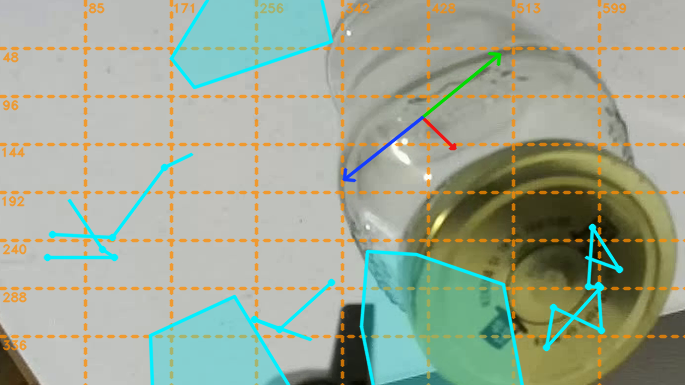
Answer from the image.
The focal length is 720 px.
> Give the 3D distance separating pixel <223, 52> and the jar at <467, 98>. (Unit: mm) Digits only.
160
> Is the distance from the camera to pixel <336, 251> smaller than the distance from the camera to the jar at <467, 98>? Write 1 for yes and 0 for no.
0
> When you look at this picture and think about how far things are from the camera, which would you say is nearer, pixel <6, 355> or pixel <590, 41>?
pixel <590, 41>
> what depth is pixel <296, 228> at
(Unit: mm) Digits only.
359
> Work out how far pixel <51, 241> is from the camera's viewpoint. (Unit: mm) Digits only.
356
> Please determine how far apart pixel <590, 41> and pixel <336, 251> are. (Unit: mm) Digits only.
157
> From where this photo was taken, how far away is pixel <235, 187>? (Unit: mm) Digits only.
347
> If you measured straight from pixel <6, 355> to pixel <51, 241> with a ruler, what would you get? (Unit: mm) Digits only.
130
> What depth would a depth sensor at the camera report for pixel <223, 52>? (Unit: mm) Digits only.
317
